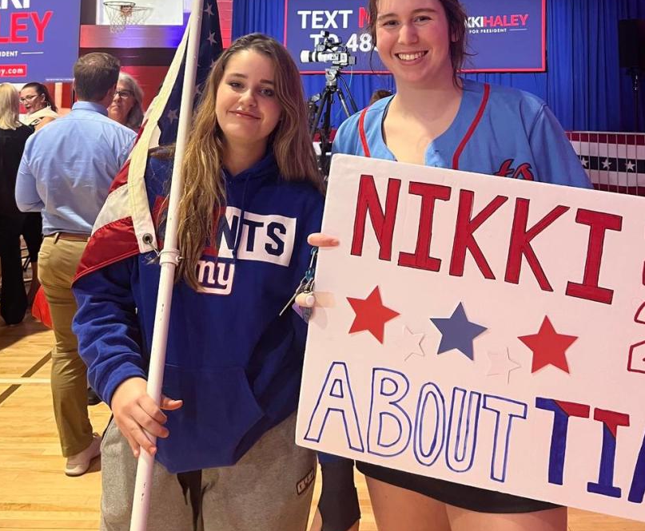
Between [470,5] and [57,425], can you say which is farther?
[470,5]

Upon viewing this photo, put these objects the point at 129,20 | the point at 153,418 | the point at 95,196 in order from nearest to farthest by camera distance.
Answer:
the point at 153,418
the point at 95,196
the point at 129,20

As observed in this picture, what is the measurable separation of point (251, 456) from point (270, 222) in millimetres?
399

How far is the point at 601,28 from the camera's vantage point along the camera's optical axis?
9632 mm

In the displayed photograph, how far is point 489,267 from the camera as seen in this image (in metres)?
1.14

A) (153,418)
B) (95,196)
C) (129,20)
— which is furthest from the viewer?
(129,20)

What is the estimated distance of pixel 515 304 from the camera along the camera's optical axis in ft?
3.69

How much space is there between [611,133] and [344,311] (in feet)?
27.3

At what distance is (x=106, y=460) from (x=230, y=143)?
601mm

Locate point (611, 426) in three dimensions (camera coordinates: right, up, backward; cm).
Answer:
(43, -24, -110)

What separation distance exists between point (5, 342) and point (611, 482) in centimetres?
442

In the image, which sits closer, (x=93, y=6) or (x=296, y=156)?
(x=296, y=156)

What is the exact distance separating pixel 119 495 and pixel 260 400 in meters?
0.30

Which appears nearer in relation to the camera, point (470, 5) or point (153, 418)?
point (153, 418)

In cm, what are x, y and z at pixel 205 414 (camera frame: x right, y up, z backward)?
(-19, -24, -123)

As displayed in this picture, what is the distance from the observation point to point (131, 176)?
1.30 metres

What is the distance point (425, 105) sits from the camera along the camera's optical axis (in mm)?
1266

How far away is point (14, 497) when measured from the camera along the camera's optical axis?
8.81ft

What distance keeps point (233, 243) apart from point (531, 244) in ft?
1.57

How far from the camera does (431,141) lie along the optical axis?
4.09ft

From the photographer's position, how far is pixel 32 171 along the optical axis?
115 inches

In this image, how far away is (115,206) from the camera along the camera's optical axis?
130cm

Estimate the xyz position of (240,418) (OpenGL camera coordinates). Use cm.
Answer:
(-13, -25, -123)
